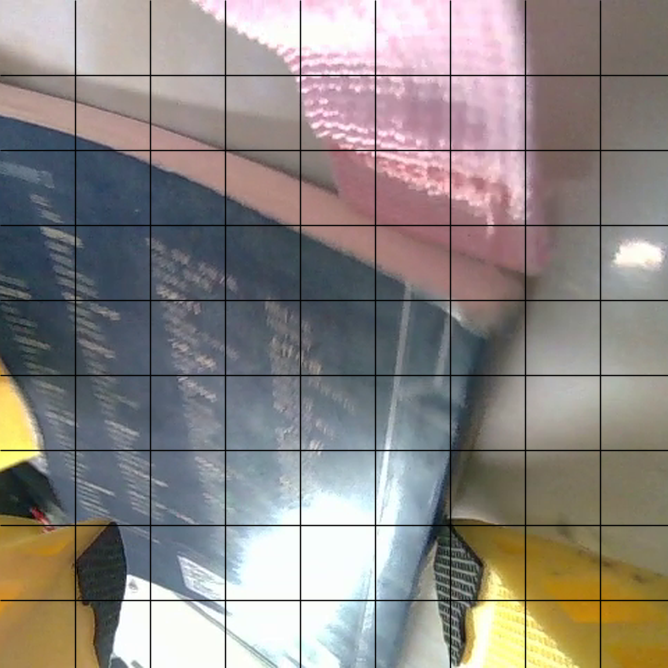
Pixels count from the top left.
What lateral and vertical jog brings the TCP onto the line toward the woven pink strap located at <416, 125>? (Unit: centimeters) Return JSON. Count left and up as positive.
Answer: {"left_cm": -1.6, "up_cm": 6.7}
